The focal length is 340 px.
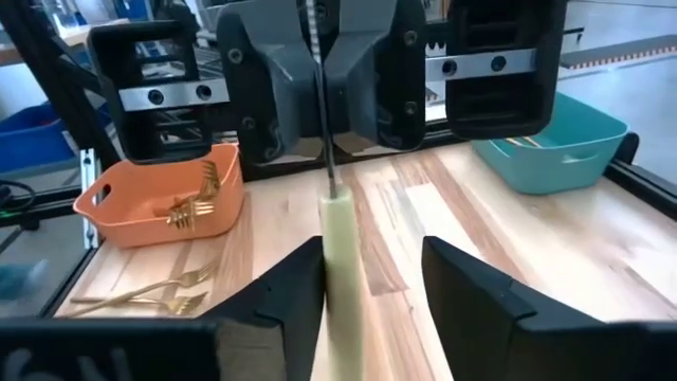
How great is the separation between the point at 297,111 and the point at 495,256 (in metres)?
0.368

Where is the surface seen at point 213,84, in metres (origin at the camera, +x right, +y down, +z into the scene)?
(-0.054, -0.044, 0.140)

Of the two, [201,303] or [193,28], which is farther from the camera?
[201,303]

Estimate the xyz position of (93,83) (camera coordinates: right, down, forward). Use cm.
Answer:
(-35.9, -15.4, 48.5)

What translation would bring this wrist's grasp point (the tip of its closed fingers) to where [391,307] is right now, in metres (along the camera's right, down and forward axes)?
(0.036, 0.099, 0.237)

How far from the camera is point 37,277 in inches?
18.03

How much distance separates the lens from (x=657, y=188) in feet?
1.377

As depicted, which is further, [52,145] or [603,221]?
[52,145]

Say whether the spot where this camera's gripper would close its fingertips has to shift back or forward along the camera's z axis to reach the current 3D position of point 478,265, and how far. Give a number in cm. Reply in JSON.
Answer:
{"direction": "back", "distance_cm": 2.6}

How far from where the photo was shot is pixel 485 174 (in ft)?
1.720

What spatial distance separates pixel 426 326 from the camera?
324 millimetres

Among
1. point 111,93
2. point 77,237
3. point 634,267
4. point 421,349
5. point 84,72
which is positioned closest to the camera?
point 111,93

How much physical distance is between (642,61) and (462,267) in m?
4.448

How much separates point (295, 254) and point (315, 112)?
0.037 m

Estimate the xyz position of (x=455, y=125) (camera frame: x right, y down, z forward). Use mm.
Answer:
(49, -29, 154)

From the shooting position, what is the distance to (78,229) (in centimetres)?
54.5

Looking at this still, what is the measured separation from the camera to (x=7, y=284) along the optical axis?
1.501 feet

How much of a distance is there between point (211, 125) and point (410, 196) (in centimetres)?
38.3

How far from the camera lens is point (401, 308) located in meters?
0.345

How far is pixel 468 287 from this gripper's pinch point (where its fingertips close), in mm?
39

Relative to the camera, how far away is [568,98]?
525 mm

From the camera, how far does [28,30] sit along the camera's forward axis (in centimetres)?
42.9

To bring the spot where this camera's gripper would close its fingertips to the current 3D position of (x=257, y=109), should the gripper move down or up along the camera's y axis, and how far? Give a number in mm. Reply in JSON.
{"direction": "up", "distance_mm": 50}

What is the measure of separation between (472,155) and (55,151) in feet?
8.514

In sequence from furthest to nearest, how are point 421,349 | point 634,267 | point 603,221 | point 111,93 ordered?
1. point 603,221
2. point 634,267
3. point 421,349
4. point 111,93

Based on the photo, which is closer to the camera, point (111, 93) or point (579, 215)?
point (111, 93)
